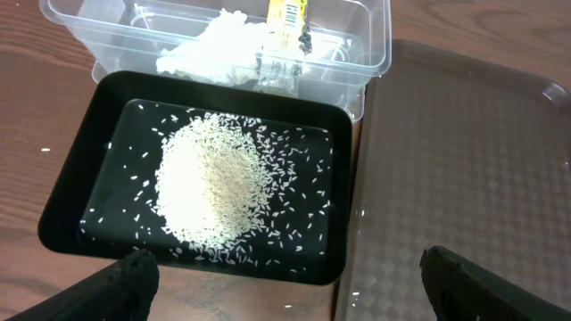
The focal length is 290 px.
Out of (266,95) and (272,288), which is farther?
(266,95)

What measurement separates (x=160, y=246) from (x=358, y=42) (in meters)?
0.336

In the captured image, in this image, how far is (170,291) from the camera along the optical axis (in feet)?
0.918

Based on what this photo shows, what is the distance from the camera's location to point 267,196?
31.9 cm

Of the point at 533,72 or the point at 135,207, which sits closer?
the point at 135,207

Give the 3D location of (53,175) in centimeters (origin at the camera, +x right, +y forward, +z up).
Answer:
(-24.8, 30.4, -1.5)

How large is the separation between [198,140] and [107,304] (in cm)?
27.4

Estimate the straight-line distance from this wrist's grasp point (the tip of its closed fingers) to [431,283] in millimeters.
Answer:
47

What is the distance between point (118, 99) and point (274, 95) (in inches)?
6.97

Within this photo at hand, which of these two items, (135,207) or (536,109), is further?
(536,109)

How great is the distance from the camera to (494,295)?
0.210 feet

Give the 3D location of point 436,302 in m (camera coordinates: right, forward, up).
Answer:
(0.046, 0.089, -0.044)

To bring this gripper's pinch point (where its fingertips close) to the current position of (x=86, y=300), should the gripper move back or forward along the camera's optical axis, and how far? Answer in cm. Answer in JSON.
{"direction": "back", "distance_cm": 3.2}

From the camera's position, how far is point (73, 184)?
275 mm

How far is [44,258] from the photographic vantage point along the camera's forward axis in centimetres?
27.6

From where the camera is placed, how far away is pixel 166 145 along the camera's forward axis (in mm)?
325

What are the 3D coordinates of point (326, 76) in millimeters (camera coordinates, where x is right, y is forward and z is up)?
(38, 284, 83)

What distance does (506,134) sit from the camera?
38.7 cm

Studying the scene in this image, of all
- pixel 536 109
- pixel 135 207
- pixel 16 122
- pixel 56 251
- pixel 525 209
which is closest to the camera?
pixel 56 251

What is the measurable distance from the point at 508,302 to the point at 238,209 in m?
0.268

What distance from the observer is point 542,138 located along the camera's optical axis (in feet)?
1.283

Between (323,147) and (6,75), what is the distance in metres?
0.384

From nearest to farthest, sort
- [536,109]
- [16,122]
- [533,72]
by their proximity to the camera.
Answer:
1. [16,122]
2. [536,109]
3. [533,72]

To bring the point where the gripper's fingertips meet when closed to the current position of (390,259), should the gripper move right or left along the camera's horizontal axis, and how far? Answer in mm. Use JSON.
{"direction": "right", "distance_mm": 112}

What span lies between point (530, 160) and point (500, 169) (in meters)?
0.050

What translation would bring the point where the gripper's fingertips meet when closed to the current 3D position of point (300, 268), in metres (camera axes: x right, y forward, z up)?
(0.014, 0.203, -0.077)

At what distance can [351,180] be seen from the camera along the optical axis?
12.14 inches
